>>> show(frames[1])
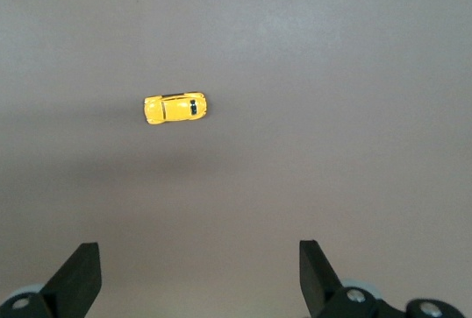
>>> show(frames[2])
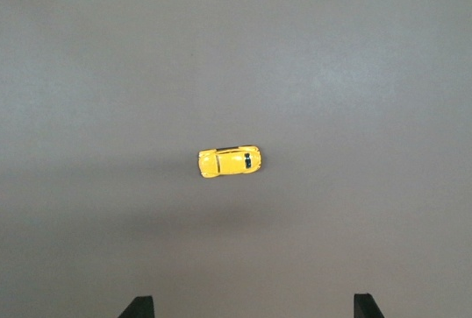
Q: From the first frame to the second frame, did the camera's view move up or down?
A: up
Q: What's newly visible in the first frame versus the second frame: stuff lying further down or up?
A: down
